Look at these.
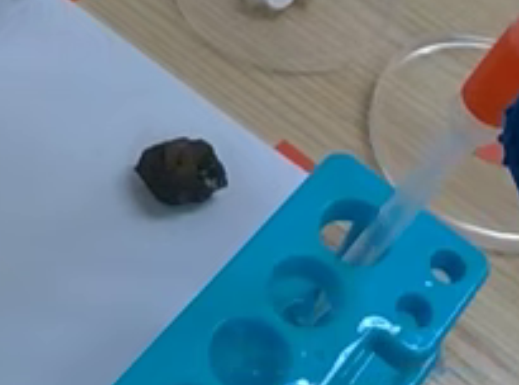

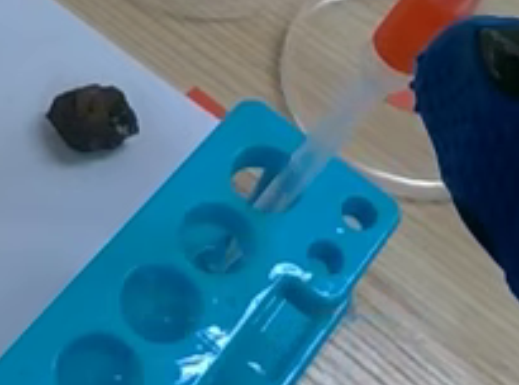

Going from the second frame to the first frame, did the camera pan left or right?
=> left
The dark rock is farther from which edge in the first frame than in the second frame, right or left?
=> left
